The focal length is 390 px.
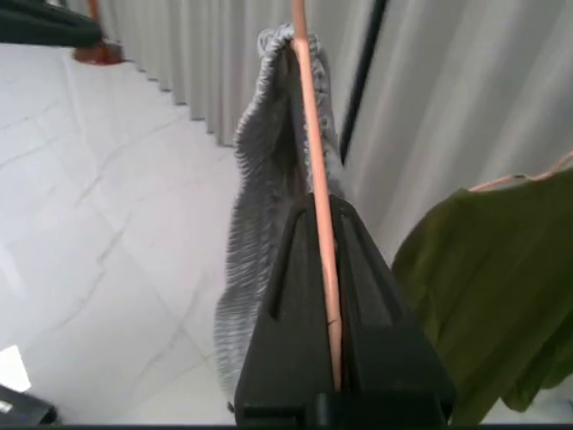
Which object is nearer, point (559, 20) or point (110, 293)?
point (559, 20)

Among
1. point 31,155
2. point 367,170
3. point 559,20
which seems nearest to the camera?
point 559,20

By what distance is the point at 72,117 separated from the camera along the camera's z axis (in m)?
2.11

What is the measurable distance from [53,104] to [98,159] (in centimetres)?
65.4

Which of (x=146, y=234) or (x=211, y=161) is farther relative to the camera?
(x=211, y=161)

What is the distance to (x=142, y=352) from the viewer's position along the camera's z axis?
118.0cm

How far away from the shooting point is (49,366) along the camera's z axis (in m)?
1.11

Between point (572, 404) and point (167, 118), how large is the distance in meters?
2.24

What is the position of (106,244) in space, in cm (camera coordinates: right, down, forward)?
(-69.3, 11.2, 147.7)

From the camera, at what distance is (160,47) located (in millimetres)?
2236

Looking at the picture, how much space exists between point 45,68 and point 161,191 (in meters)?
1.56

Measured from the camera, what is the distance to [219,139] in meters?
2.08

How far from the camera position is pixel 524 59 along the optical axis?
92.0 centimetres

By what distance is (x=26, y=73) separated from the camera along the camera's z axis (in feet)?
8.03

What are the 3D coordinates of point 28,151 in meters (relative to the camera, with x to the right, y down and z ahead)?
(-1.243, -0.308, 1.829)

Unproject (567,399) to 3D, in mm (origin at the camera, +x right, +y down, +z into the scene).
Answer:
(869, 571, 1166)

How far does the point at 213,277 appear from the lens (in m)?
1.43

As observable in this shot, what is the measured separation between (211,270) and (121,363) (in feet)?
1.46

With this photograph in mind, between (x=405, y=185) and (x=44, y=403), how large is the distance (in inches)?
50.43

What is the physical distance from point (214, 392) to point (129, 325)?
363 mm

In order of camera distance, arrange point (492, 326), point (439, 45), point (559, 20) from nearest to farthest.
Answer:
point (492, 326), point (559, 20), point (439, 45)

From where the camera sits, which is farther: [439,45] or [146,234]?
[146,234]

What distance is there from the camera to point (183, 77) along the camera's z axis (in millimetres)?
2174
